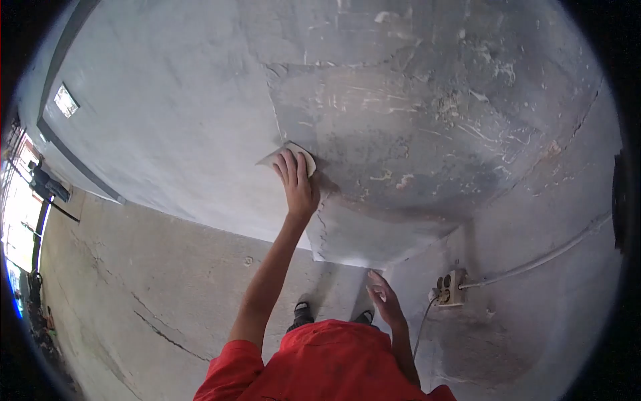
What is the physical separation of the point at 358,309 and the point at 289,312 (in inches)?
19.07

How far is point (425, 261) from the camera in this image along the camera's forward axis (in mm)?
729

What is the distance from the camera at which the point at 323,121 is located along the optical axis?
0.299m

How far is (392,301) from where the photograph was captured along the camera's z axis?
437 mm

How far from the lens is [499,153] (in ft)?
0.791

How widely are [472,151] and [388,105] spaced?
0.568 ft

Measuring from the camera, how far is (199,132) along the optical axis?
47.6cm

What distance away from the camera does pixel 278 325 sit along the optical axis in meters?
1.244

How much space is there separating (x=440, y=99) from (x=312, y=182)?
297 millimetres

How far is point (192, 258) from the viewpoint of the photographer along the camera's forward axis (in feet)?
4.885

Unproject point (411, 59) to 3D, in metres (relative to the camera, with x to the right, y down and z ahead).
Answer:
(0.095, -0.141, 0.150)

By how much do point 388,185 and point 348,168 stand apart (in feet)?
0.327

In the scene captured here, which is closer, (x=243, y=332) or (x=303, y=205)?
(x=243, y=332)

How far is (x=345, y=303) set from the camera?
4.227ft

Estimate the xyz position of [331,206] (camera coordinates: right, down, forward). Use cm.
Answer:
(4.6, 1.2, 57.2)

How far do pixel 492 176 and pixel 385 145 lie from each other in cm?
24.4

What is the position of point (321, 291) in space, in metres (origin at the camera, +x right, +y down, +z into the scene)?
(0.046, 0.625, 1.345)

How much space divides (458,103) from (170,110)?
619mm

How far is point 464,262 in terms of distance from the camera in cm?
46.0
